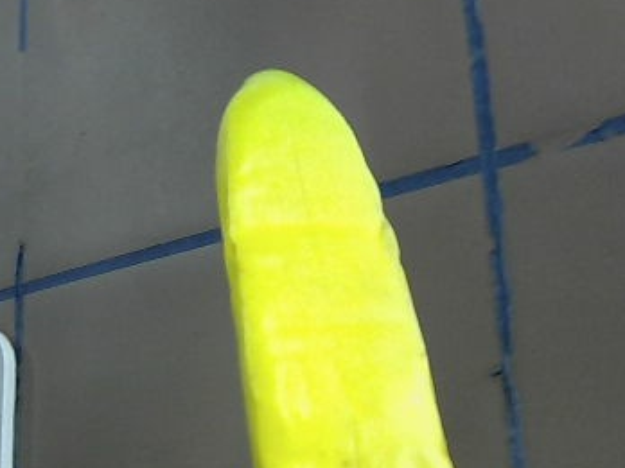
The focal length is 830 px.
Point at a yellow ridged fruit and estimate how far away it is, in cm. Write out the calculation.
Location: (349, 449)
Opposite edges: (252, 436), (436, 406)
Span in the image = sqrt((436 - 252)^2 + (436 - 406)^2) = 186 px
Real span ≈ 3.0 cm
Depth = focal length * real span / span in the image = 830 * 3.0 / 186 = 13.4 cm
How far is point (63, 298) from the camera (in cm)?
63.0
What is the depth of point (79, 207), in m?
0.632
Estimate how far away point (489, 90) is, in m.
0.444
